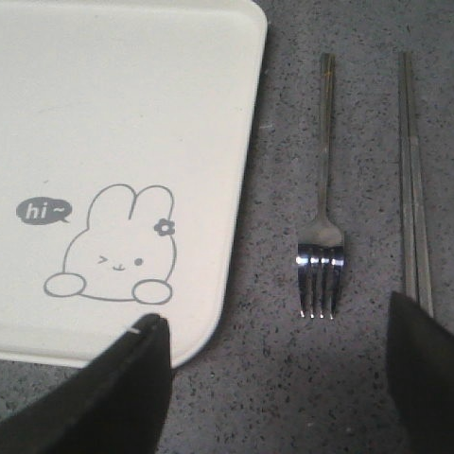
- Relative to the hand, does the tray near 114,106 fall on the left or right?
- left
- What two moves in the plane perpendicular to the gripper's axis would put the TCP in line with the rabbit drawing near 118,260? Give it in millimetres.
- 86 millimetres to the left / 39 millimetres down
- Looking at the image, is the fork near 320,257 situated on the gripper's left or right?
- right
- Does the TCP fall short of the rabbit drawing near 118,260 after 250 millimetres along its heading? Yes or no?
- no
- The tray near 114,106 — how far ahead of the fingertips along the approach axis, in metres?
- 0.21 metres
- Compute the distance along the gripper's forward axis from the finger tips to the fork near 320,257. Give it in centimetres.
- 12 centimetres
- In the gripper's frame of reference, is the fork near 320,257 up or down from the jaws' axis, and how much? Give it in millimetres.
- 36 millimetres down
